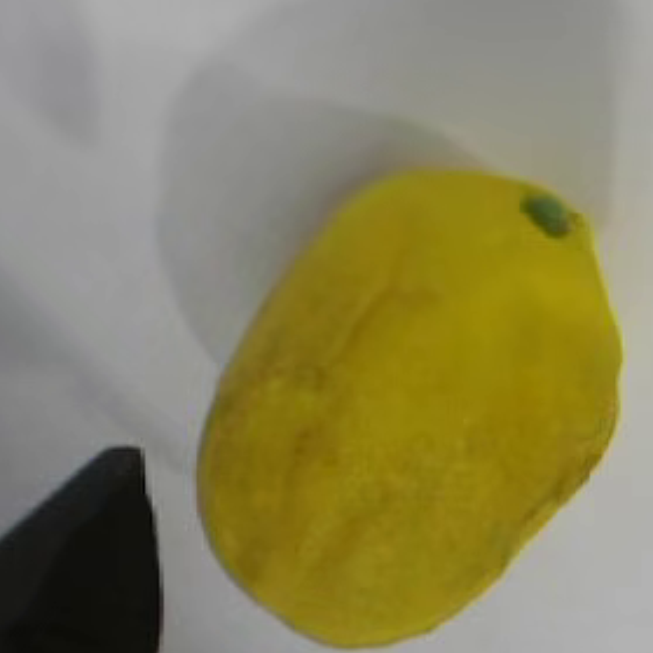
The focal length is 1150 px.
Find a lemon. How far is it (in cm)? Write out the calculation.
Position in the image: (415, 396)
Edges: (260, 600), (567, 206)
Size in the image = sqrt((567 - 260)^2 + (600 - 206)^2) = 499 px
Physical size ≈ 6.0 cm
Depth = focal length * physical size / size in the image = 1150 * 6.0 / 499 = 13.8 cm
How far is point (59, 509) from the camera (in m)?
0.102
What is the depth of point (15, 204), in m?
0.177
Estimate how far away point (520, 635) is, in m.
0.191
